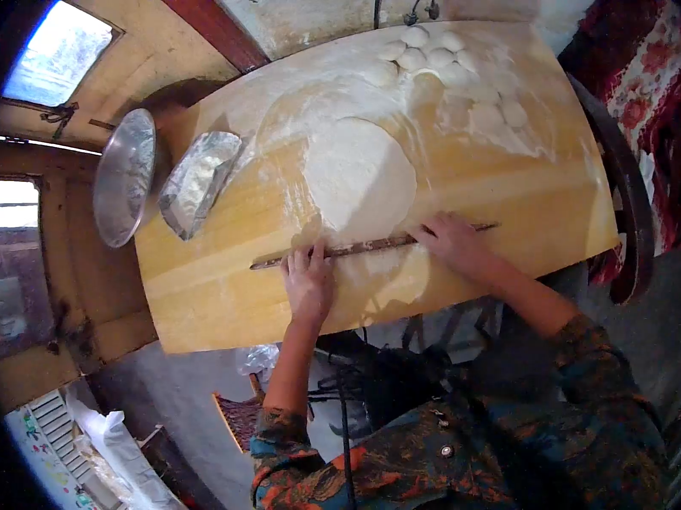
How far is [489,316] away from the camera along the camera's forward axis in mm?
819

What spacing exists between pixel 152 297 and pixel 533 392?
82.0cm

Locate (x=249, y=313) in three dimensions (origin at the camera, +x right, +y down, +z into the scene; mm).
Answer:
(-186, 117, 499)

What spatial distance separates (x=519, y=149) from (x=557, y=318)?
1.030ft

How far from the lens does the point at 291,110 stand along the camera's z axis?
45.9 centimetres

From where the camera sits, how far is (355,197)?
0.445 m

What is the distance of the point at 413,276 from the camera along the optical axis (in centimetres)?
43.8

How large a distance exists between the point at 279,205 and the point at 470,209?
347mm

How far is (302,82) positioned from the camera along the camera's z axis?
450 mm

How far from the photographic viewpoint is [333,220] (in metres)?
0.456

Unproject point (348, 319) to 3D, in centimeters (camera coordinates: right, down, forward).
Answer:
(1.4, 11.8, 46.9)

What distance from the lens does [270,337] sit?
1.647 ft

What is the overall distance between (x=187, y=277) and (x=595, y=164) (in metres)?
0.947

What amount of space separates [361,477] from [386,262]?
1.111ft

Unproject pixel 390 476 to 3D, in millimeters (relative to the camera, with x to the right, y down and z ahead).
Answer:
(39, 206, 175)

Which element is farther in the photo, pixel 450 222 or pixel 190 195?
pixel 190 195

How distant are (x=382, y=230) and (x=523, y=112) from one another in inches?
15.03

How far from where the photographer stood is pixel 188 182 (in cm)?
48.0

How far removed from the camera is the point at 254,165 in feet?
1.575
